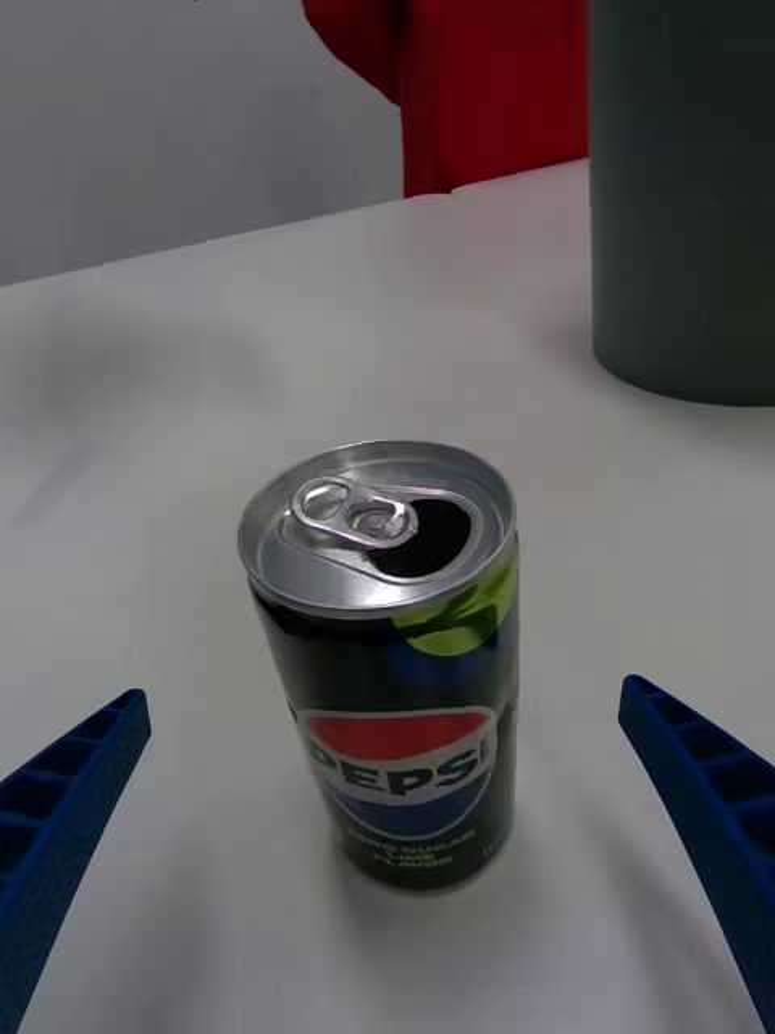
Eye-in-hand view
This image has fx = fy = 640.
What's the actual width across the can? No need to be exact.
Looks like 47 millimeters.
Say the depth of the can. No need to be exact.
Somewhere near 100 millimeters.
